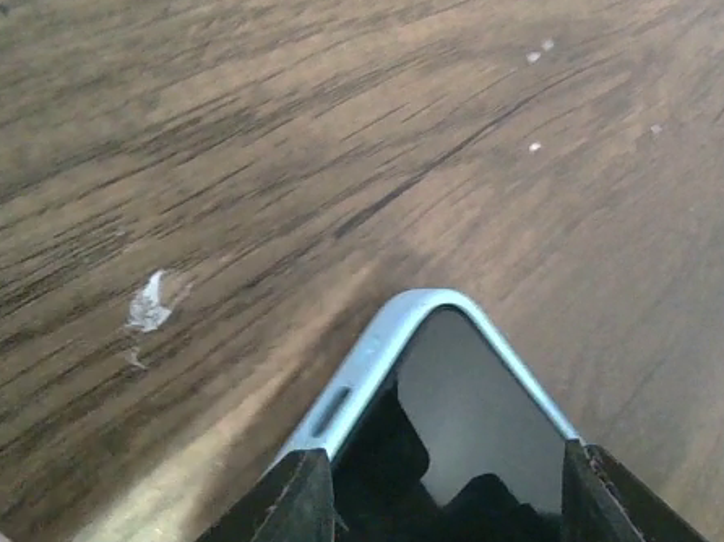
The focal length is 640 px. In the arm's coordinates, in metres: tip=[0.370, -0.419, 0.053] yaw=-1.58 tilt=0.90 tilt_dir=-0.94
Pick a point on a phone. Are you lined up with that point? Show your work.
Phone: pixel (442, 435)
Where the gripper would land if lowered vertically: (334, 451)
Error right in the picture ≈ 0.029 m
Error up in the picture ≈ -0.003 m
Picture right, in the arm's axes = (cos(yaw), sin(yaw)) = (cos(-1.58), sin(-1.58)) = (-0.009, -1.000)
Picture up, in the arm's axes = (-sin(yaw), cos(yaw)) = (1.000, -0.009)
Move = error right × picture right + error up × picture up = 0.029 × (-0.009, -1.000) + (-0.003) × (1.000, -0.009) = (-0.003, -0.029) m
Target = tip + move = (0.370, -0.419) + (-0.003, -0.029) = (0.367, -0.448) m
Distance to move = √((-0.003)² + (-0.029)²) = 0.029 m
Lined up (within 0.02 m)? 0.029 ≥ 0.02, so no
